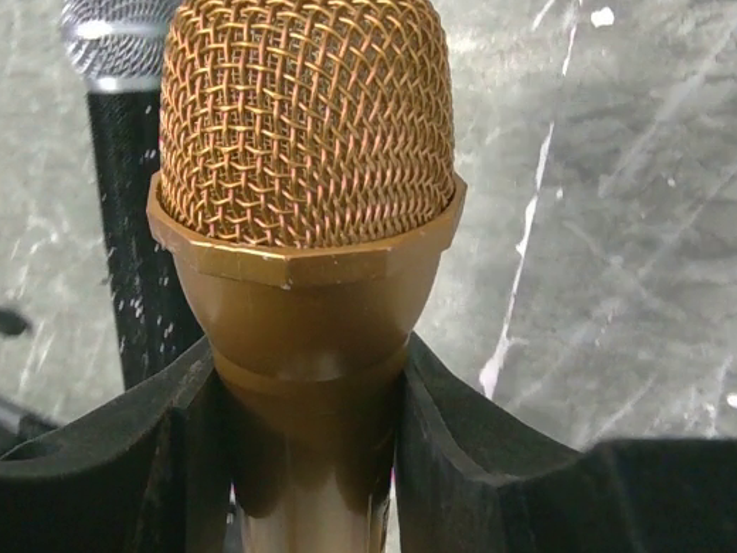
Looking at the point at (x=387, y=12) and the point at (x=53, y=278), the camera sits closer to the point at (x=387, y=12).
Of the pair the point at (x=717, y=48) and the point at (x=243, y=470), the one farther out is the point at (x=717, y=48).
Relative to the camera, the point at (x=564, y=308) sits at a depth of 23.8 centimeters.
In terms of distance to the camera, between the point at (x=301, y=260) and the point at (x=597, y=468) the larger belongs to the point at (x=301, y=260).
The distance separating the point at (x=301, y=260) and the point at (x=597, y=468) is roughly 5.4 centimeters.
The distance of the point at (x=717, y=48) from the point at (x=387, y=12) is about 16.6 centimeters.
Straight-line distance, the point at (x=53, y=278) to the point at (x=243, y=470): 26.8 centimeters.
